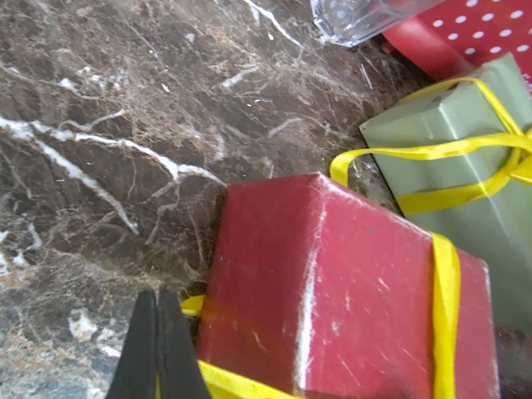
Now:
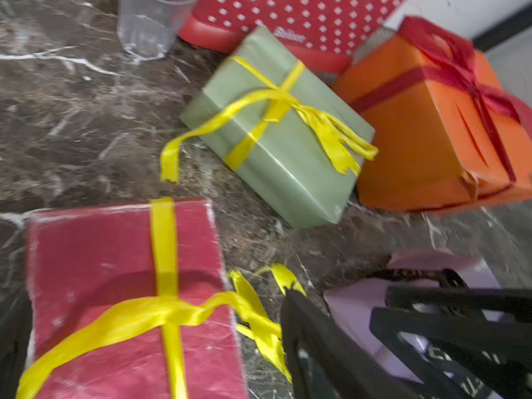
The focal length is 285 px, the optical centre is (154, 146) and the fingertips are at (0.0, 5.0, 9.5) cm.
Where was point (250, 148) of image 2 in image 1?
[470, 201]
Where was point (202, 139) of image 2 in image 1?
[380, 162]
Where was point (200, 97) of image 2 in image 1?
[425, 114]
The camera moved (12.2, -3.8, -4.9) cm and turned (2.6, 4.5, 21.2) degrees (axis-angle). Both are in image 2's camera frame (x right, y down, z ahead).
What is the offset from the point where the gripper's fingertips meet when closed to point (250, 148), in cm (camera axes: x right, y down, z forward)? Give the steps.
Match in image 1: (470, 201)
Lens distortion: small
Without the rotation = (470, 201) rotated by (-2.6, -4.5, -21.2) degrees = (425, 104)
Disparity in x = 425 - 250 = 175 px
Pixels from centre = 425 - 154 = 271 px
Depth = (focal length * move right - pixels from centre * move ahead) / disparity = (285 * 12.2 - 271 * (-4.9)) / 175 = (3477 - (-1327.9)) / 175 = 4804.9 / 175 = 27.5 cm
Right of the camera = (x - centre x) * depth / focal length = (250 - 154) * 27.5 / 285 = 9.3 cm
Down from the camera = (y - centre y) * depth / focal length = (148 - 146) * 27.5 / 285 = 0.2 cm
Offset = (right, down, depth) - fingertips = (9.3, 0.2, 27.5) - (0.0, 5.0, 9.5) = (9.3, -4.8, 18.0) cm
Between the fingers? no
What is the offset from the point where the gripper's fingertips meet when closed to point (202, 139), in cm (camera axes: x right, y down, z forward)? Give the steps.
Match in image 1: (380, 162)
Lens distortion: small
Without the rotation = (380, 162) rotated by (-2.6, -4.5, -21.2) degrees = (339, 99)
Disparity in x = 339 - 202 = 137 px
Pixels from centre = 339 - 154 = 185 px
Depth = (focal length * move right - pixels from centre * move ahead) / disparity = (285 * 12.2 - 185 * (-4.9)) / 137 = (3477 - (-906.5)) / 137 = 4383.5 / 137 = 32.0 cm
Right of the camera = (x - centre x) * depth / focal length = (202 - 154) * 32.0 / 285 = 5.4 cm
Down from the camera = (y - centre y) * depth / focal length = (139 - 146) * 32.0 / 285 = -0.8 cm
Offset = (right, down, depth) - fingertips = (5.4, -0.8, 32.0) - (0.0, 5.0, 9.5) = (5.4, -5.8, 22.5) cm
Between the fingers? no
